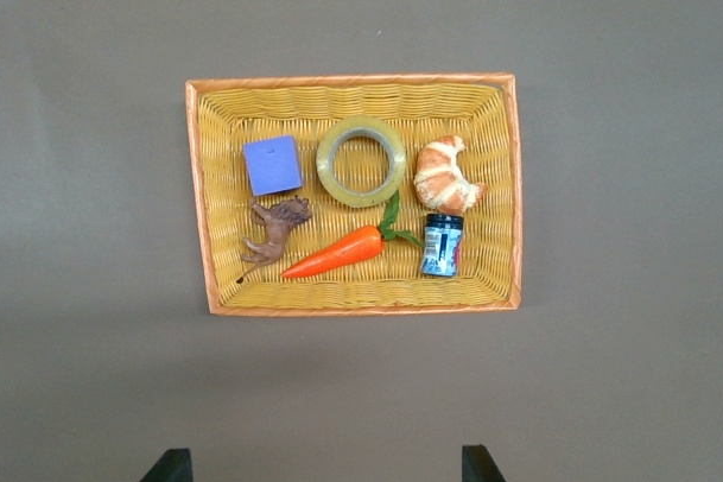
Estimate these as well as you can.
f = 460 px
fingertips → the block: 44.5 centimeters
